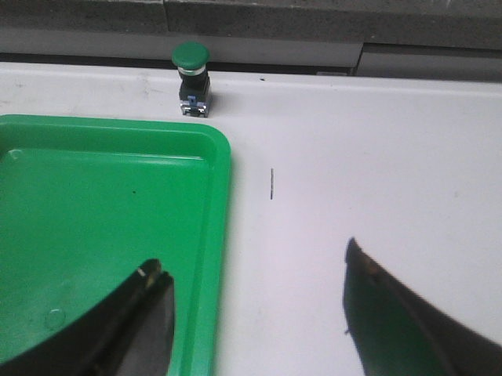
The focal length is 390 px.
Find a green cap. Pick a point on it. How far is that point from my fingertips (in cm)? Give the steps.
Where the fingertips would meet: at (258, 284), depth ≈ 11.7 cm
Green cap: at (190, 55), depth ≈ 38.8 cm
Ahead = object depth - fingertip depth = 38.8 - 11.7 = 27.1 cm
Right of the fingertips ≈ -6.1 cm
Down from the fingertips ≈ -15.6 cm
Distance = √(ahead² + right² + down²) = √(27.1² + (-6.1)² + (-15.6)²) = 31.9 cm
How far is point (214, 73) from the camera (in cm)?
48.3
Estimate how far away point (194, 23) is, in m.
0.42
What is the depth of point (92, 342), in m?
0.07
